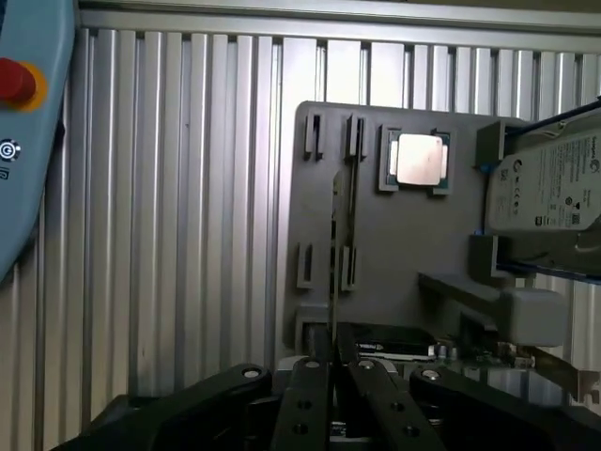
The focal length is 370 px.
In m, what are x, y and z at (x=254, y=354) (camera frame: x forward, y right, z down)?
(0.325, -0.039, 0.110)

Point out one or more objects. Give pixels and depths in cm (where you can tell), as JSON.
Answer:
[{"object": "ram", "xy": [334, 253]}, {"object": "grey fixture tray", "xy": [393, 253], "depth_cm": 32.3}]

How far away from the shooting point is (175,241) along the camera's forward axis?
0.322 m

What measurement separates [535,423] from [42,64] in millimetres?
353

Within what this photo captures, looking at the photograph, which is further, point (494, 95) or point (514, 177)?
point (494, 95)

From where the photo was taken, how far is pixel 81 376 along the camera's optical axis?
0.316m

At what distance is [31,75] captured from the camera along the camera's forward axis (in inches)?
10.58

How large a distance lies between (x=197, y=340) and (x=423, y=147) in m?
0.255

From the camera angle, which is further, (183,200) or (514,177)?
(183,200)

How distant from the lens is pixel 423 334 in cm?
27.6

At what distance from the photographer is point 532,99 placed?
34.2 cm

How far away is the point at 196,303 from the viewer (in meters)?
0.322

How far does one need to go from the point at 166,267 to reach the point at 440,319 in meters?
0.245

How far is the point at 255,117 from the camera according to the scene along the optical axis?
0.326 meters

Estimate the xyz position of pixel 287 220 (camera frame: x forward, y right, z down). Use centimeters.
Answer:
(32.5, -1.0, -0.8)

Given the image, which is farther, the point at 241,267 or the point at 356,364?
the point at 241,267

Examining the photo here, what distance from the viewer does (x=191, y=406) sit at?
0.280ft

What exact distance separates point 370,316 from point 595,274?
163 millimetres
